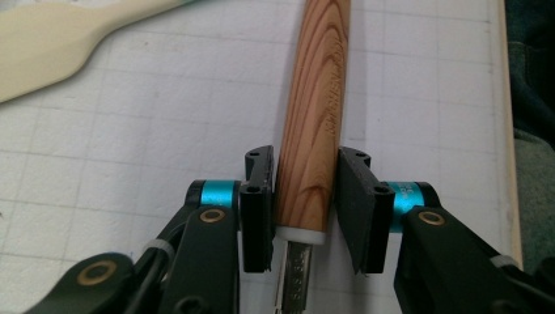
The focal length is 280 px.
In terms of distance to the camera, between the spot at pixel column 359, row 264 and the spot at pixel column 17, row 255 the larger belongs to the spot at pixel column 17, row 255.
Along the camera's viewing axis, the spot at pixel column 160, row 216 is 11 cm out.
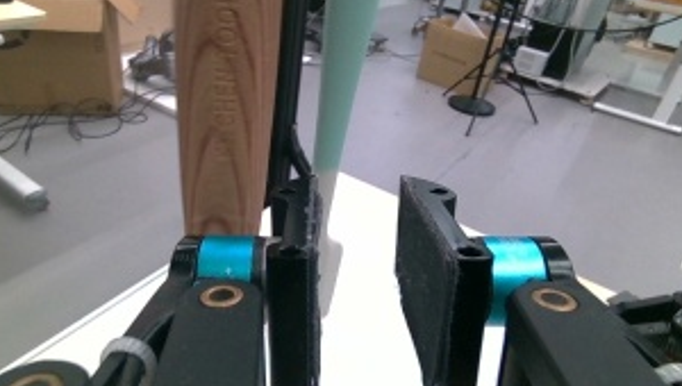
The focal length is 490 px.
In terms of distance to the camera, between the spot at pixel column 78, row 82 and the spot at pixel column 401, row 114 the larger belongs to the spot at pixel column 401, row 114.
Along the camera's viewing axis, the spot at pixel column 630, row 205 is 217 cm out.
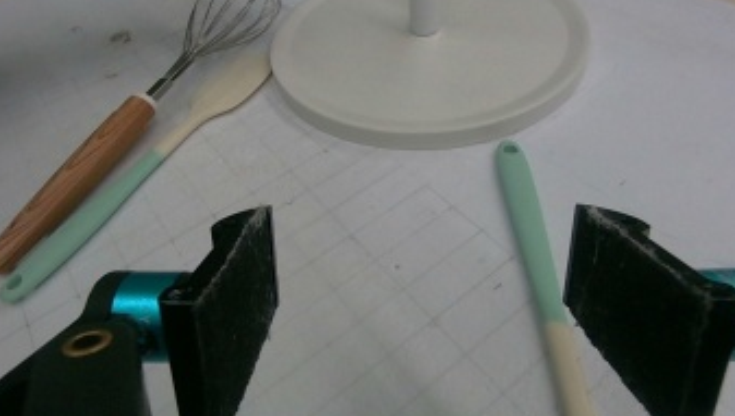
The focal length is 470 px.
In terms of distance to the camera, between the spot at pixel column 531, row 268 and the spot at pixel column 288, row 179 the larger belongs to the spot at pixel column 288, row 179.
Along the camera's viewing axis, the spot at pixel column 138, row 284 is 8 cm out.
